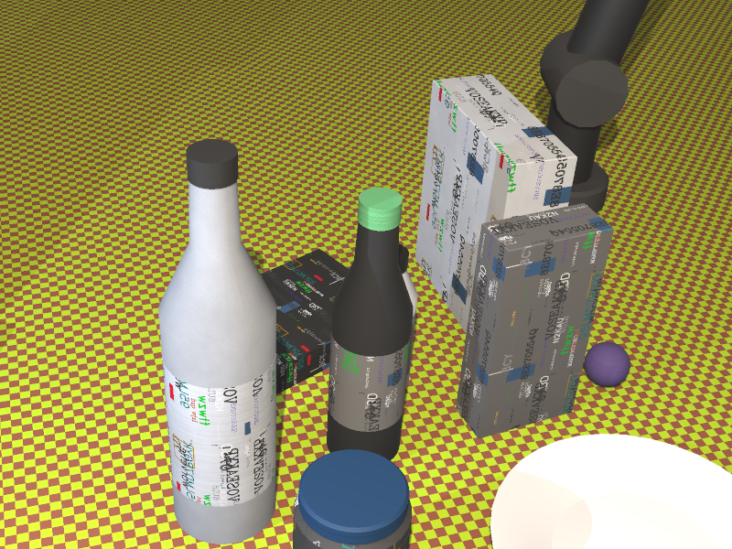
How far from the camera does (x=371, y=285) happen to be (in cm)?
71.9

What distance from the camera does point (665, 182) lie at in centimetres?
121.5

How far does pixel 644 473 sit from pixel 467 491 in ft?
0.467

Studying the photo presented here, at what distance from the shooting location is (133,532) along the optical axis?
2.437 feet

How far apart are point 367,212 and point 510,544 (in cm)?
26.0

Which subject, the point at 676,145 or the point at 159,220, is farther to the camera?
the point at 676,145

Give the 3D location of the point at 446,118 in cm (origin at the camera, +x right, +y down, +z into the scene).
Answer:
(7.2, -14.1, 92.2)

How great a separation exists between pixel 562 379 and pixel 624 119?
61.2 cm

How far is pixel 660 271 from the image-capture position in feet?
3.474

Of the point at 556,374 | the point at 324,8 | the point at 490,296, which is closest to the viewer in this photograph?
the point at 490,296

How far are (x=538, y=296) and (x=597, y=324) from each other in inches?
8.93

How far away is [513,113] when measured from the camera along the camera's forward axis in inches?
35.03

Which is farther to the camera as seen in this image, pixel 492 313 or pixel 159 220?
pixel 159 220

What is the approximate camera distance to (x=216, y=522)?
2.376 ft

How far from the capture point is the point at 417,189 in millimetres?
1169

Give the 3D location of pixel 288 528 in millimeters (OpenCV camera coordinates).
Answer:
(-57, 188, 753)

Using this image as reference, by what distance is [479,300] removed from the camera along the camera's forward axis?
0.789 m
